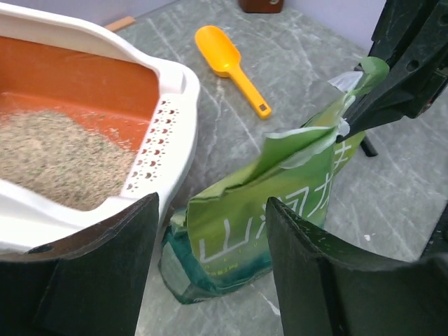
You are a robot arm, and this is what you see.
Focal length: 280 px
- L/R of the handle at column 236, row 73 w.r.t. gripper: right
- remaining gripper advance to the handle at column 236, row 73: 379 millimetres
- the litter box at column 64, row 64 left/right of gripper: left
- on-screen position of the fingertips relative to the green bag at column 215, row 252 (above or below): above
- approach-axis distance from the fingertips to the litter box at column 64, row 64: 301 millimetres
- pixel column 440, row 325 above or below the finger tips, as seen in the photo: below
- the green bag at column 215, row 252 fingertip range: 55 millimetres
